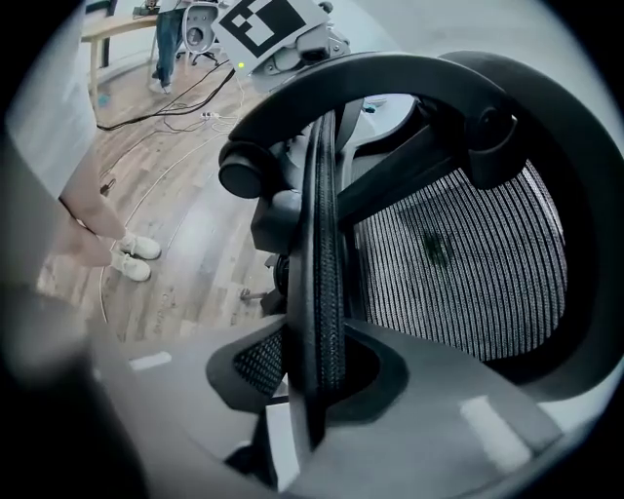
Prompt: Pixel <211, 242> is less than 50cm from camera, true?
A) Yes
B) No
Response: B)

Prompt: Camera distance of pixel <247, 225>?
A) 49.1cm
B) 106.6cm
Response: B)

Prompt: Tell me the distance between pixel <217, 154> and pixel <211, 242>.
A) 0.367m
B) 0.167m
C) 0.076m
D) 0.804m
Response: D)

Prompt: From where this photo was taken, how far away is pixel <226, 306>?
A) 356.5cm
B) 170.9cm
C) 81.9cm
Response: C)

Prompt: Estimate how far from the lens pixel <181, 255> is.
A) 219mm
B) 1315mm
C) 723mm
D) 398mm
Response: C)

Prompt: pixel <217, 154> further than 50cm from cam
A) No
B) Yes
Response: B)

